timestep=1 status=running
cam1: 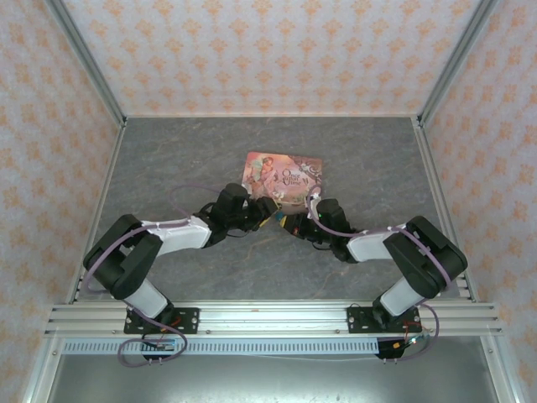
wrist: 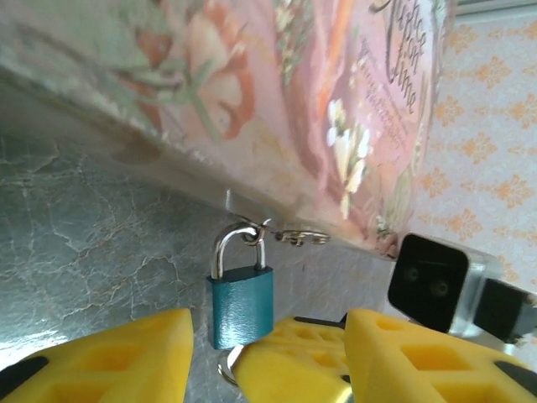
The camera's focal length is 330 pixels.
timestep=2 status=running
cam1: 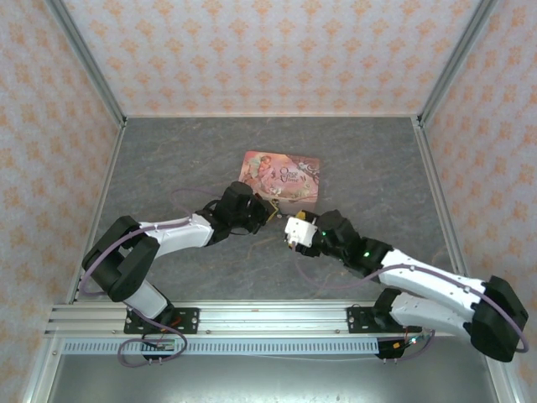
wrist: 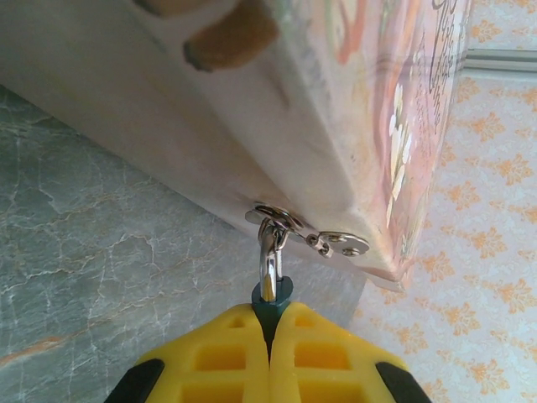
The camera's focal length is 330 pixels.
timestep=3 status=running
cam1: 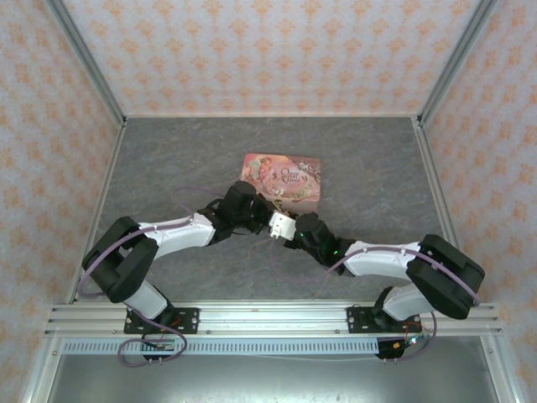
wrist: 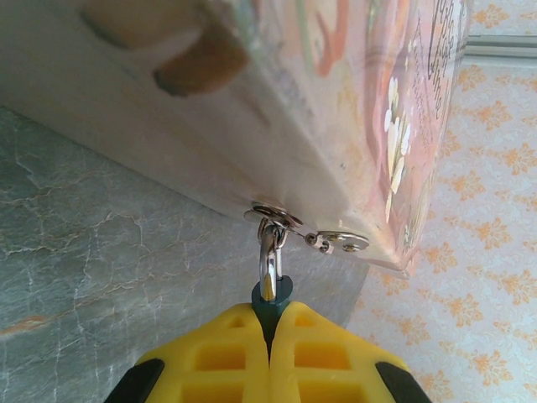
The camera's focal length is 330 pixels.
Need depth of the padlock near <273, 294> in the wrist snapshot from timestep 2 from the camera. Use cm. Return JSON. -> {"result_cm": 8.9}
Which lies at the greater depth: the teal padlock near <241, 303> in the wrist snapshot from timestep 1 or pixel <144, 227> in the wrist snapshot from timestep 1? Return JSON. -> {"result": "pixel <144, 227> in the wrist snapshot from timestep 1"}
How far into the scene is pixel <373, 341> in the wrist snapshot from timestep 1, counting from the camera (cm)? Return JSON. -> {"result_cm": 7.2}
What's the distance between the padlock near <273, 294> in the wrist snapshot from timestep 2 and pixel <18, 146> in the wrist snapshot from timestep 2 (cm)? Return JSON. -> {"result_cm": 9.2}
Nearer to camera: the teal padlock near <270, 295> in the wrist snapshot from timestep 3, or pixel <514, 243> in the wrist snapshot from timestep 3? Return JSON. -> {"result": "teal padlock near <270, 295> in the wrist snapshot from timestep 3"}
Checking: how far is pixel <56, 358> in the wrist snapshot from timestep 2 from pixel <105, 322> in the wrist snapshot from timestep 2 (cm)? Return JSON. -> {"result_cm": 2.2}
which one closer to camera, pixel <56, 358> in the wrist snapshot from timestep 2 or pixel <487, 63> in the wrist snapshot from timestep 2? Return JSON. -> {"result": "pixel <56, 358> in the wrist snapshot from timestep 2"}
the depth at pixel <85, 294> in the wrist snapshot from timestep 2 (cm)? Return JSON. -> {"result_cm": 13.8}
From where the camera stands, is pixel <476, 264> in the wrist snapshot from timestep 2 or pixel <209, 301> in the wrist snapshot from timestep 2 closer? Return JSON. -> {"result": "pixel <209, 301> in the wrist snapshot from timestep 2"}
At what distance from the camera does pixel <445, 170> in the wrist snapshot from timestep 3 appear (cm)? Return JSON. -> {"result_cm": 63.3}
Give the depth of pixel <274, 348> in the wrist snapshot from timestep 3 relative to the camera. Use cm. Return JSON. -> {"result_cm": 6.8}
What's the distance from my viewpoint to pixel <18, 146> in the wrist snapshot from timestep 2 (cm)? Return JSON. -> {"result_cm": 10.3}
